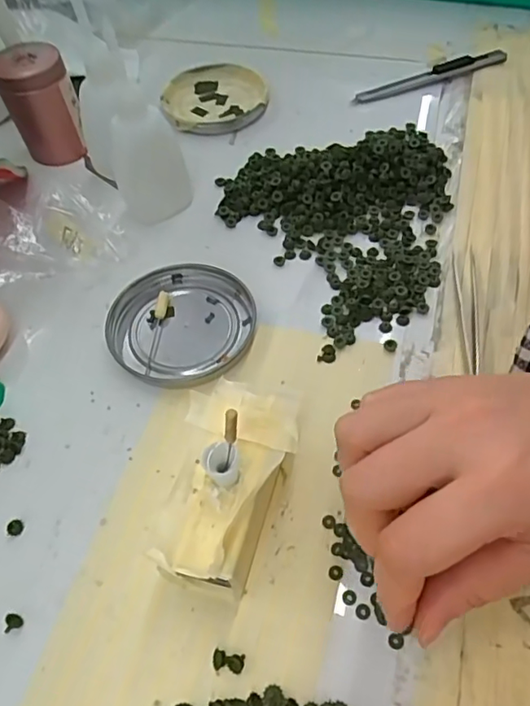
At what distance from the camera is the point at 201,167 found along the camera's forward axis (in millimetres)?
390

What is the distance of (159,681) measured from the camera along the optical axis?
21.6 centimetres

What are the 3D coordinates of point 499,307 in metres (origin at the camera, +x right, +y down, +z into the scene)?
(0.130, -0.025, 0.300)

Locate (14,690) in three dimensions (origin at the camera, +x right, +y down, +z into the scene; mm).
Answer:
(-97, 131, 220)

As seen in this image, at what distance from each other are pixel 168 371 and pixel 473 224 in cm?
20.1

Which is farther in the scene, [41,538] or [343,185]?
[343,185]

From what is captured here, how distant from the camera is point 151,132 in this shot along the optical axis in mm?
328

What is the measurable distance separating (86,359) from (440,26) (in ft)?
1.391

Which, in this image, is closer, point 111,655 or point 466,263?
point 111,655

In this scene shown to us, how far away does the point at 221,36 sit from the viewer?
502 mm

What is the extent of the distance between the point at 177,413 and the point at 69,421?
0.054 meters

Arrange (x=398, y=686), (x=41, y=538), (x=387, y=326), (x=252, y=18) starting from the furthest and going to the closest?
(x=252, y=18)
(x=387, y=326)
(x=41, y=538)
(x=398, y=686)

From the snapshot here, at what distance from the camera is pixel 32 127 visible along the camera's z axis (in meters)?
0.386

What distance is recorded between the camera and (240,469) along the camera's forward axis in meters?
0.228

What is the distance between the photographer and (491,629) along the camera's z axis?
0.215 meters

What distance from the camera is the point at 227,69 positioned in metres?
0.452

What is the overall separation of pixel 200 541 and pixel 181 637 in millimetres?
45

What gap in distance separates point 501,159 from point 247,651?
33.3 centimetres

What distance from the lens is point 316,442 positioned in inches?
10.54

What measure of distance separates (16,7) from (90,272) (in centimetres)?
24.1

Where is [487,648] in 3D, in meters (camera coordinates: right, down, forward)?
(0.088, 0.116, 0.211)

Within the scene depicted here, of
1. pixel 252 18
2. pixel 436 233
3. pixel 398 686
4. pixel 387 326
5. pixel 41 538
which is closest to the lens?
pixel 398 686

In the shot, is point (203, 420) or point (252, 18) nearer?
point (203, 420)
